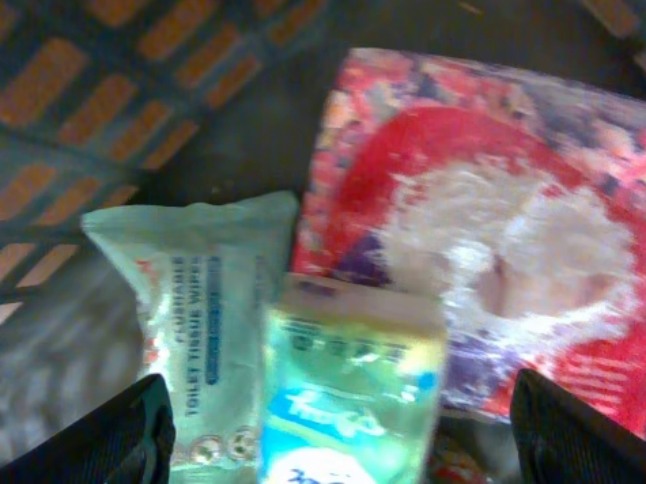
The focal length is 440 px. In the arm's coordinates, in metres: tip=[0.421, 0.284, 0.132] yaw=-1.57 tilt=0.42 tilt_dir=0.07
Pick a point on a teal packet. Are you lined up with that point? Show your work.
Teal packet: pixel (357, 336)
Where the gripper would land: (343, 361)
Gap right in the image: about 0.004 m
Gap up in the image: about 0.008 m
Image right, in the arm's axes = (cos(yaw), sin(yaw)) = (cos(-1.57), sin(-1.57)) = (0.001, -1.000)
Image up, in the arm's axes = (-sin(yaw), cos(yaw)) = (1.000, 0.001)
Move = gap right * image right + gap up * image up = 0.004 * (0.001, -1.000) + 0.008 * (1.000, 0.001) = (0.008, -0.004) m
Target = tip + move = (0.421, 0.284) + (0.008, -0.004) = (0.429, 0.280) m
Length of the move = sqrt(0.008^2 + (-0.004)^2) = 0.009 m
Lined up (within 0.02 m)? 0.009 < 0.02, so yes
